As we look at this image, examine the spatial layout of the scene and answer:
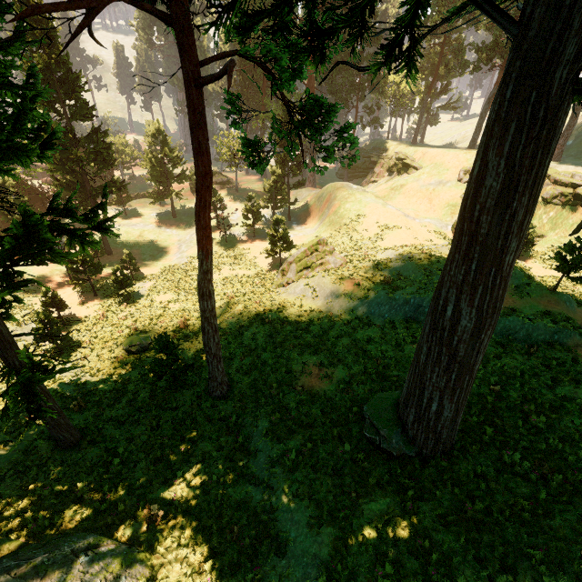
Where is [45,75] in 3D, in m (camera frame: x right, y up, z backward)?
(-22.89, 20.10, -27.08)

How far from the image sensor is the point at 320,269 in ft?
80.3

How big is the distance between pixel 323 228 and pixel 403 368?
29087 millimetres

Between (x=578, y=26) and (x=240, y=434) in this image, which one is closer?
(x=578, y=26)

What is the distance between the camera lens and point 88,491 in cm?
977

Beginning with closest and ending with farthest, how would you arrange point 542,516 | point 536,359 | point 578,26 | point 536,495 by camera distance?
1. point 578,26
2. point 542,516
3. point 536,495
4. point 536,359

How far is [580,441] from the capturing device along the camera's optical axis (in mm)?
9562

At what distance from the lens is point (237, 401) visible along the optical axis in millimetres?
13852

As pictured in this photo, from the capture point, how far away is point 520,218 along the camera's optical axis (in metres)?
6.08

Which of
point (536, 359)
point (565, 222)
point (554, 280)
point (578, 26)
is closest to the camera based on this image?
point (578, 26)

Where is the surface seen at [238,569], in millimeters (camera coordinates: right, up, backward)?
(-1406, -7494, -7824)

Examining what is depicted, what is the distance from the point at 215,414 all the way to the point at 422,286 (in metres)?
14.4

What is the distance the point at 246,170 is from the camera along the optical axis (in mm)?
70250

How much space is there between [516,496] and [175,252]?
3972cm

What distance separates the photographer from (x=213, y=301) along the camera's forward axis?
12.0m

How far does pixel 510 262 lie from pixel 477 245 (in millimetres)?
869

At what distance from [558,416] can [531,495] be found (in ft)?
11.5

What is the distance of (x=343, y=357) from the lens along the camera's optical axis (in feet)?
50.3

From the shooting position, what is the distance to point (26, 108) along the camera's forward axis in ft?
23.9

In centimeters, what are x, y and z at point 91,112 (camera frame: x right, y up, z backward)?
(-2002, 1792, -2919)

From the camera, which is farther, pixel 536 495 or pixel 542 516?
pixel 536 495

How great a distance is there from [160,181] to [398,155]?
1484 inches

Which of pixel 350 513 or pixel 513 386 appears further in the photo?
pixel 513 386
